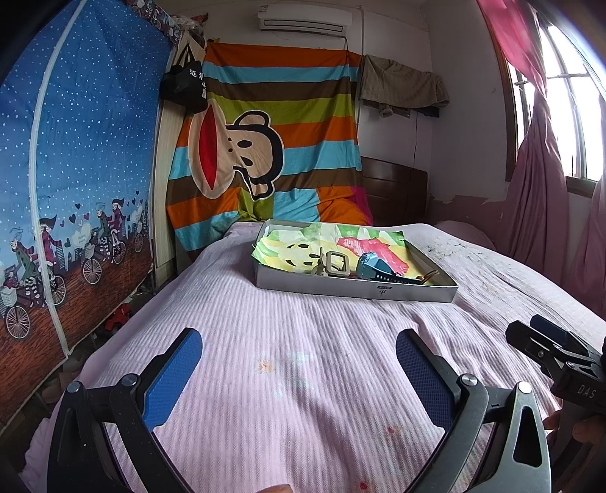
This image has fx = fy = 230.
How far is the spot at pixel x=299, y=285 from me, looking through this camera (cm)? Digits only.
30.9
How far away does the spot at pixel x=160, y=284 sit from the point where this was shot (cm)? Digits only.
126.9
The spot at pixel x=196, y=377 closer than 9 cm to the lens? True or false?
False.
